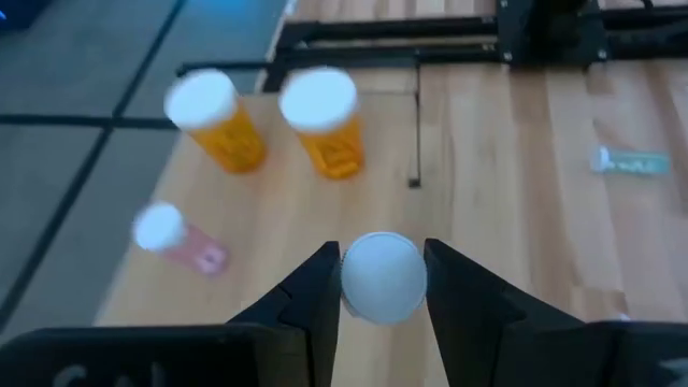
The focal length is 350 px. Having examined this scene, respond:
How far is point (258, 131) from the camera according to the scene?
0.283 metres

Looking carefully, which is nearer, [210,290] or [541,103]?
[210,290]

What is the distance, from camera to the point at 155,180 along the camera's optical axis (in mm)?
1526

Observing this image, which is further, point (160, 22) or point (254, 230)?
point (160, 22)

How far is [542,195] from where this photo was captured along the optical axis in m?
0.371

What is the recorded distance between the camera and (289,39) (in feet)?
1.733

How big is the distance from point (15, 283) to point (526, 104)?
189.8cm

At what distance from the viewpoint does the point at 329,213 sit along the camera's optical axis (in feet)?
0.785

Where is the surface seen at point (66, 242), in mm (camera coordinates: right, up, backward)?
(-1185, -192, -1450)

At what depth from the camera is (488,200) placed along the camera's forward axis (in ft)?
1.243

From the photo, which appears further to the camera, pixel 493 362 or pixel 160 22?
pixel 160 22

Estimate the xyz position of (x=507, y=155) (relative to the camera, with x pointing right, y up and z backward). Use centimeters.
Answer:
(18.5, 4.8, -40.0)

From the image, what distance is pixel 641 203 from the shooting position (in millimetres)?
350

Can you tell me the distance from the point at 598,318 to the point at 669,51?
34.5 cm

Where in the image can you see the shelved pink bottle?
[176, 241]

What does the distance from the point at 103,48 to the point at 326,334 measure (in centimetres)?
264.6

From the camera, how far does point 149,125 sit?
5.563ft

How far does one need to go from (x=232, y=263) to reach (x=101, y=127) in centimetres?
195.7
